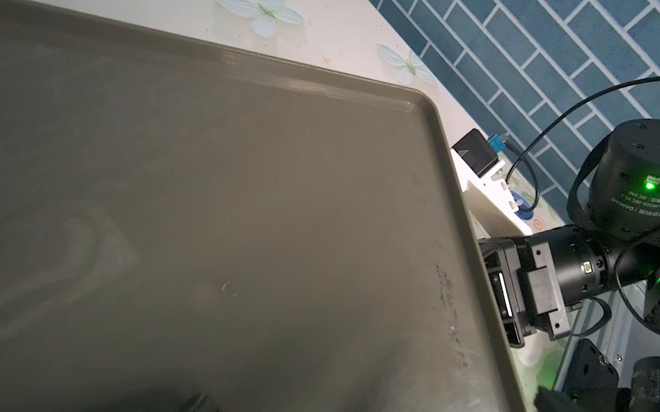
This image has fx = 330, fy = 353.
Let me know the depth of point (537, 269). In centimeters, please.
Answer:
about 19.8 cm
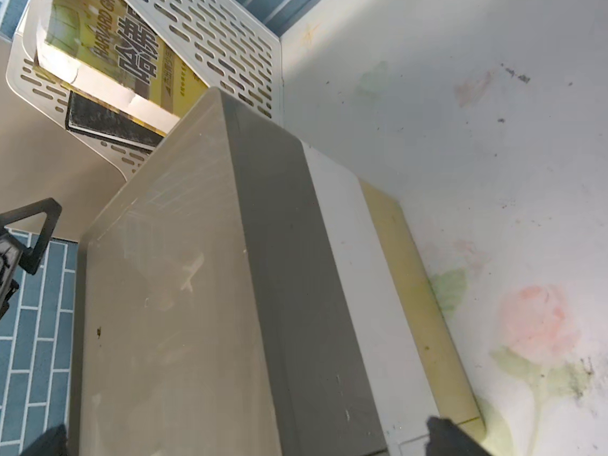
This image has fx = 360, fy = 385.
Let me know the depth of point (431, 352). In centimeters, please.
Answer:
about 27.3 cm
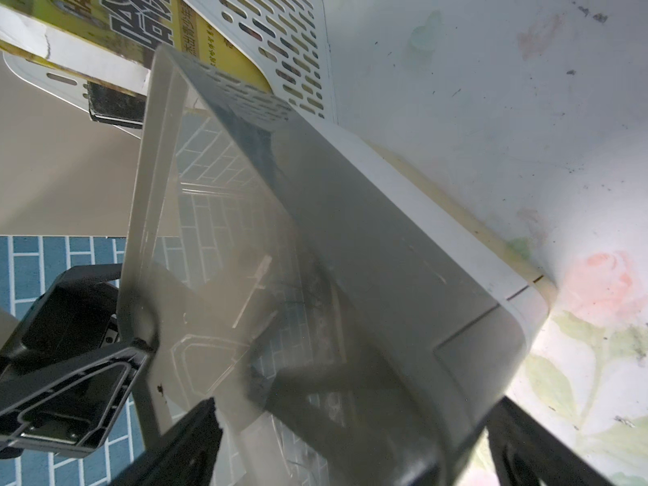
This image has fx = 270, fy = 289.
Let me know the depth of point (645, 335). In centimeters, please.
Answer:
about 16.2 cm
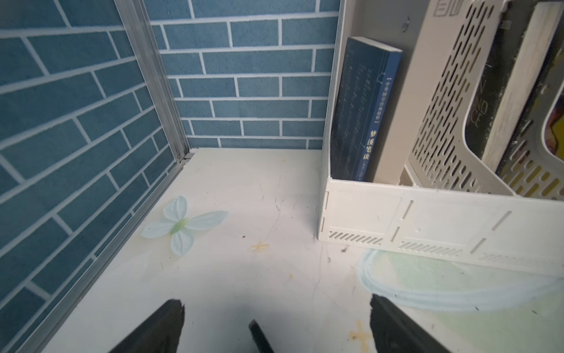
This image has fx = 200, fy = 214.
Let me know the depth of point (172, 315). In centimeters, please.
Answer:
about 7.8 cm
